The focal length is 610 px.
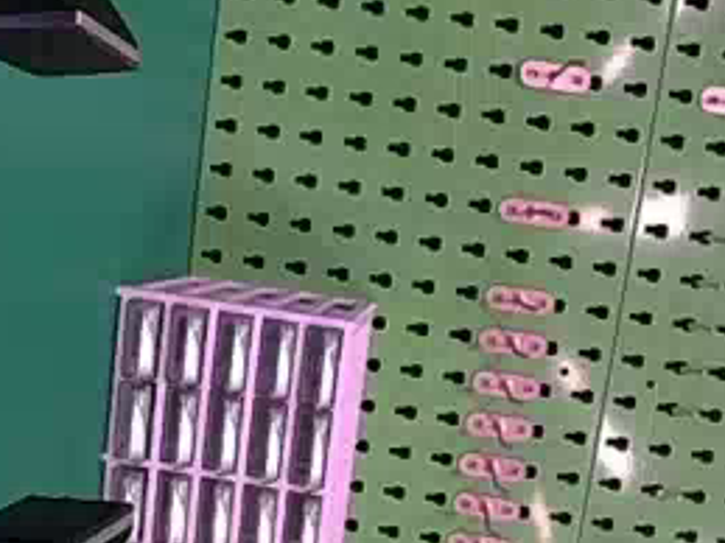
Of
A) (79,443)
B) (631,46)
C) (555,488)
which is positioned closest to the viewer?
(79,443)

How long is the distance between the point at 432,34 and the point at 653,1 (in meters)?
0.246

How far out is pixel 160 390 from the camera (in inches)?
22.52

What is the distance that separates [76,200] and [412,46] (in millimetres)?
380

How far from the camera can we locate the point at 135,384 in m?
0.569

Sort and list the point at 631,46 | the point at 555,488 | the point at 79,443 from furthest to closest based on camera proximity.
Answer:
the point at 555,488 → the point at 631,46 → the point at 79,443

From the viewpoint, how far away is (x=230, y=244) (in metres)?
0.715

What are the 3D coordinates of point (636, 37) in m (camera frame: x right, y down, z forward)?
(0.303, -0.258, 0.643)

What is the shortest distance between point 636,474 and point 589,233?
0.286m

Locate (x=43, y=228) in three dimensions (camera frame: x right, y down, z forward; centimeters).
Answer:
(-23.1, -3.1, 46.4)

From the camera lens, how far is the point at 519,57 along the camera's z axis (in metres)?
0.652

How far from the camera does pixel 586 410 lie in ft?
2.195

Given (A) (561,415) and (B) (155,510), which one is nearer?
(B) (155,510)

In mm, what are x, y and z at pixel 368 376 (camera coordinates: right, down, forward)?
(8, 122, 704)

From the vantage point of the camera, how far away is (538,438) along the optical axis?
0.682 metres

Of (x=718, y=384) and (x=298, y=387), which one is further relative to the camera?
(x=718, y=384)

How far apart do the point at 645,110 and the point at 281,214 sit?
0.421 metres

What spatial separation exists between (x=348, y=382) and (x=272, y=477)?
0.111m

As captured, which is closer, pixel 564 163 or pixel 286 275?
pixel 564 163

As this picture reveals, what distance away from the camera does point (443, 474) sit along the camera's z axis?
2.294ft

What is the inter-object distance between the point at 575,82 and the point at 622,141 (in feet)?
0.274

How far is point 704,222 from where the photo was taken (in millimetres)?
635

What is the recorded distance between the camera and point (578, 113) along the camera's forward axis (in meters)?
0.647
